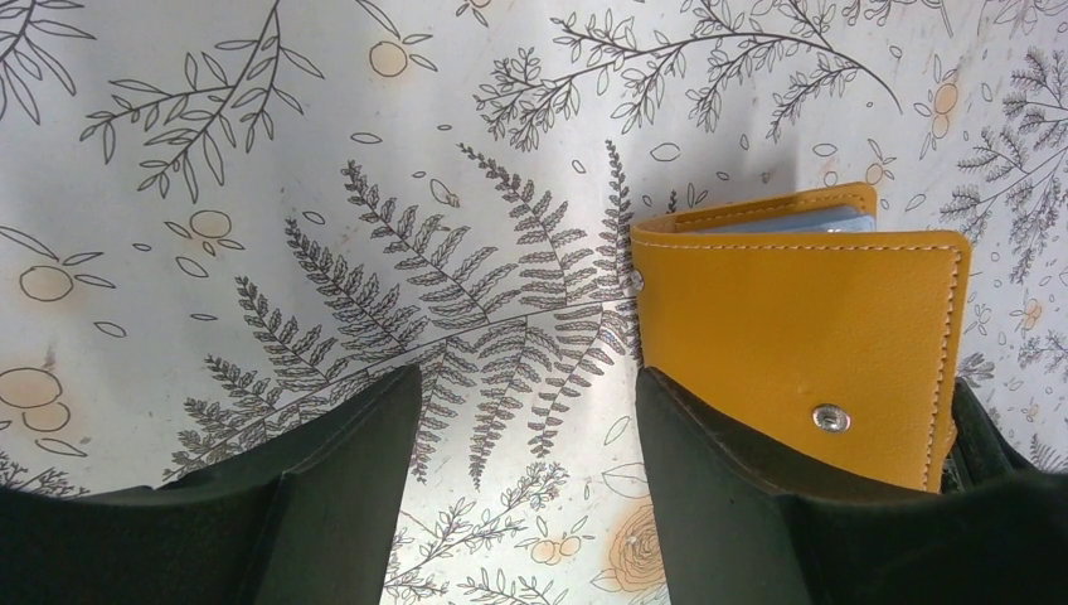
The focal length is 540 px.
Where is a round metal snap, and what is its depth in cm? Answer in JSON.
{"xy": [833, 419], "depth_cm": 13.8}
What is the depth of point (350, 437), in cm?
9.4
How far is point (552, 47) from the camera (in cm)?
14.2
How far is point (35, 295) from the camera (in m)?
0.113
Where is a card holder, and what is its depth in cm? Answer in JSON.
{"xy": [802, 322], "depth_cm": 13.3}
